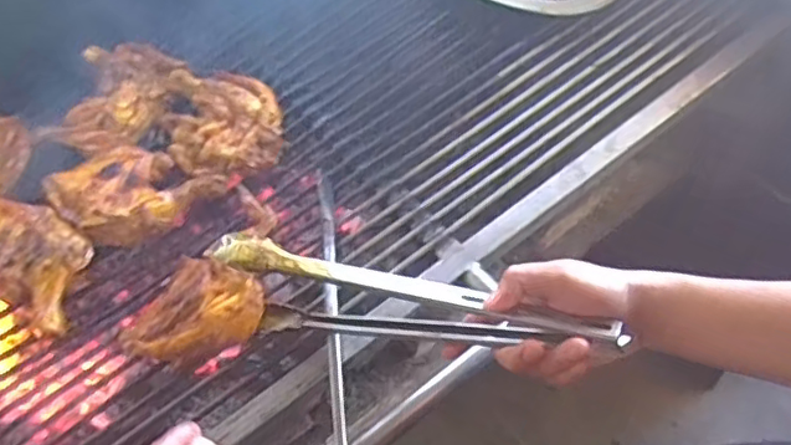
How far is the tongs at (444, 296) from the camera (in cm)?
56.0
